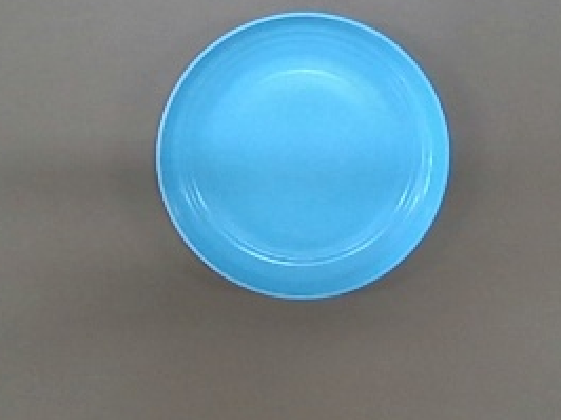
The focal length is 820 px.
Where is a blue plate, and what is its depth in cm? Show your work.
Location: (302, 148)
Edge pixels: (157, 156), (448, 156)
Size in the image = 448 - 157 = 291 px
Real size ≈ 19.6 cm
Depth = focal length · real size / size in the image = 820 · 19.6 / 291 = 55.2 cm
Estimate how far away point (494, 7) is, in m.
0.56
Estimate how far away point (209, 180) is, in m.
0.57
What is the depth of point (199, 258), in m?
0.58
